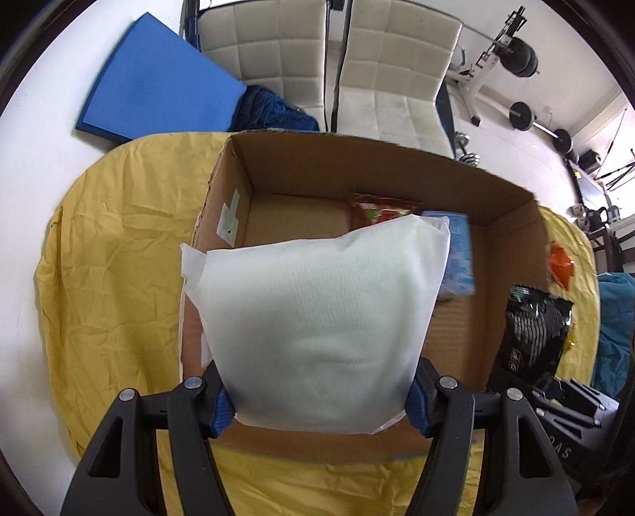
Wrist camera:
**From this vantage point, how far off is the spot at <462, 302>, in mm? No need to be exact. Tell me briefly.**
Around 262 millimeters.

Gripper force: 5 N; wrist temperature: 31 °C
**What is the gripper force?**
5 N

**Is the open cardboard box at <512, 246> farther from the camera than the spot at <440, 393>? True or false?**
True.

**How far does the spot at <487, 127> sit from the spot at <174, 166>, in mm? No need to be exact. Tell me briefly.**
approx 2012 millimeters

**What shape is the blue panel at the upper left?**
It is flat and rectangular.

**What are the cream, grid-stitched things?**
Padded chairs

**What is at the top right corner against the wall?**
It is a weight rack with barbells.

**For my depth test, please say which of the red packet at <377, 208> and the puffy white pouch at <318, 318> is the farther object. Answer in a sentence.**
The red packet is the farther one.

